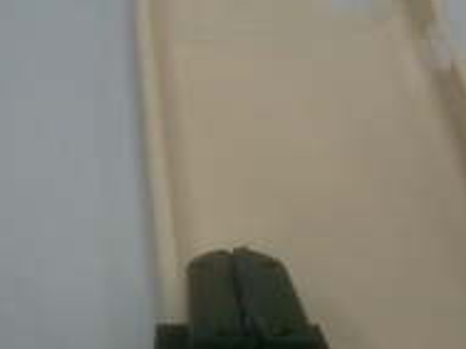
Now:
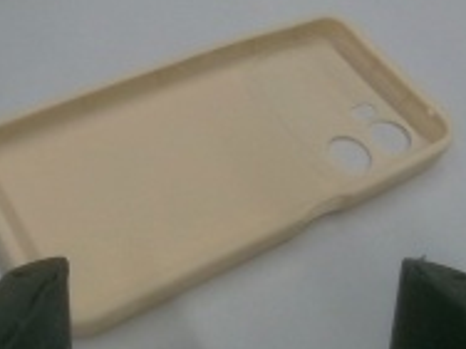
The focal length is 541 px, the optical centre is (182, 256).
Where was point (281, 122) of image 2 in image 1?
[401, 65]
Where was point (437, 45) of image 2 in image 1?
out of view
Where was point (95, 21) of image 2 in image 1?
out of view
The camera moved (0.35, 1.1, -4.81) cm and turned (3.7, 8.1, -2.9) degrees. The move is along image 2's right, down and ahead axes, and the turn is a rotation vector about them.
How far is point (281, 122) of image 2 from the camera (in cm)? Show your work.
Same point in image 1: (401, 65)
Lens distortion: small
Without the rotation = (401, 65) rotated by (-3.7, -8.1, 2.9) degrees = (321, 120)
Shift in x = 321 - 281 = 40 px
Pixels from centre = 321 - 182 = 139 px
Depth = (focal length * move right - pixels from centre * move ahead) / shift = (541 * 0.35 - 139 * (-4.81)) / 40 = (189.35 - (-668.59)) / 40 = 857.94 / 40 = 21.4 cm
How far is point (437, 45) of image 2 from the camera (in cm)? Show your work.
Same point in image 1: out of view, so can't triangulate
Depth: about 24.5 cm
